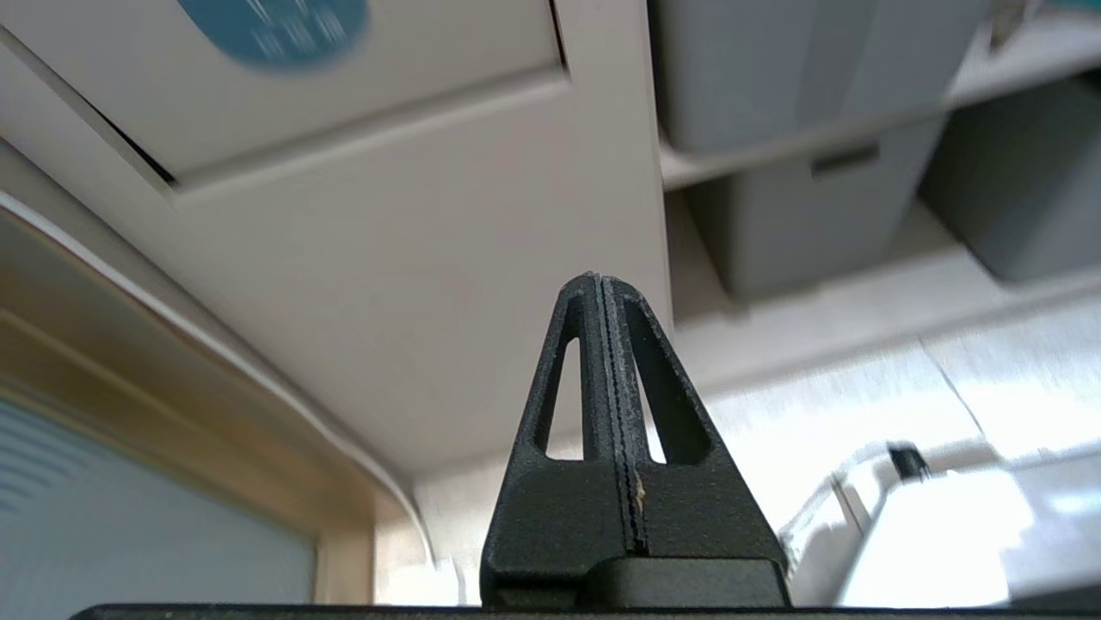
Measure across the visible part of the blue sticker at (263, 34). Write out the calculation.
Physical size ≈ 8.4 cm
Endpoints: (204, 34), (360, 34)
Size in pixels = 360 - 204 = 156 px
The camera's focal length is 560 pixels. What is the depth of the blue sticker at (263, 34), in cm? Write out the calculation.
Distance = focal length * physical size / size in pixels = 560 * 8.4 / 156 = 30.2 cm
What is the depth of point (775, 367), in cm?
78.8
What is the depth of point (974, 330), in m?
0.788
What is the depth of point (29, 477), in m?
0.406
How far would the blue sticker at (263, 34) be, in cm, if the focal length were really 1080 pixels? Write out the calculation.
Distance = focal length * physical size / size in pixels = 1080 * 8.4 / 156 = 58.2 cm
